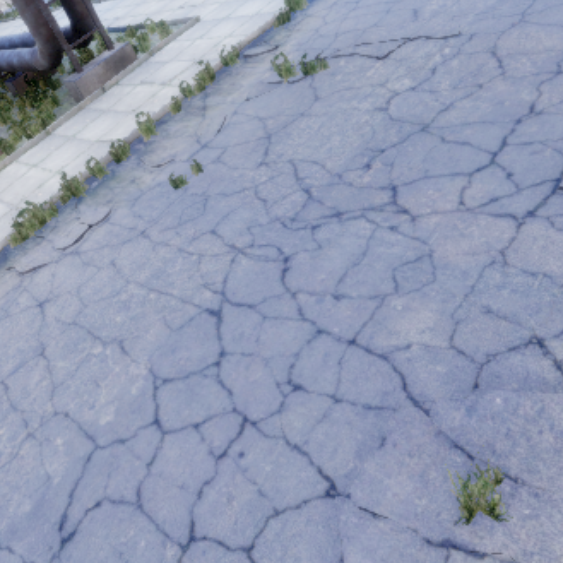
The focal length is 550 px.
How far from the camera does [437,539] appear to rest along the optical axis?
12.2ft

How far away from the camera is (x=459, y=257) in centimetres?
519

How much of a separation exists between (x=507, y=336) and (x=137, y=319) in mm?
3513

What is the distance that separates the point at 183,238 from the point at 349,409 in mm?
3192

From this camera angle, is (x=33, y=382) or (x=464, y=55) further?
(x=464, y=55)

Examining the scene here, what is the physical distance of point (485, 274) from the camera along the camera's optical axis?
16.3 feet

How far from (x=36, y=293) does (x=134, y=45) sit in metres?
8.57

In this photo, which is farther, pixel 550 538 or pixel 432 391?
pixel 432 391

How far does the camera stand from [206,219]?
6834 mm

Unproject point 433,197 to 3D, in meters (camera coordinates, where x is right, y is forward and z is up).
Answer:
(1.49, 5.83, 0.89)

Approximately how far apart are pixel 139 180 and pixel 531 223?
5352 mm

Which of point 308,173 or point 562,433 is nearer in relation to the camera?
point 562,433

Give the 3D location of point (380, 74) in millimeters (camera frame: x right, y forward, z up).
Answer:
(1393, 8024, 3038)

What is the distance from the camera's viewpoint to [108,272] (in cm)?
669

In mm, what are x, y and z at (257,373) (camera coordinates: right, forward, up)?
(-248, 4936, -780)

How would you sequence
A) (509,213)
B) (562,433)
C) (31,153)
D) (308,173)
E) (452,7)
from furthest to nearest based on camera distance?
(31,153), (452,7), (308,173), (509,213), (562,433)

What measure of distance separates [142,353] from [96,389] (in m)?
0.57

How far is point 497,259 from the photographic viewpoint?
5.05 m

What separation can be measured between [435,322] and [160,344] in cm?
258

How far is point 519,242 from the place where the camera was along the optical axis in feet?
16.8

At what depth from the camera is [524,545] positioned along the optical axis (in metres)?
3.56

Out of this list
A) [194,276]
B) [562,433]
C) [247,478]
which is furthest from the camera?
[194,276]

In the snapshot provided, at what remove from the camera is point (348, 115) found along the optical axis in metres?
7.51
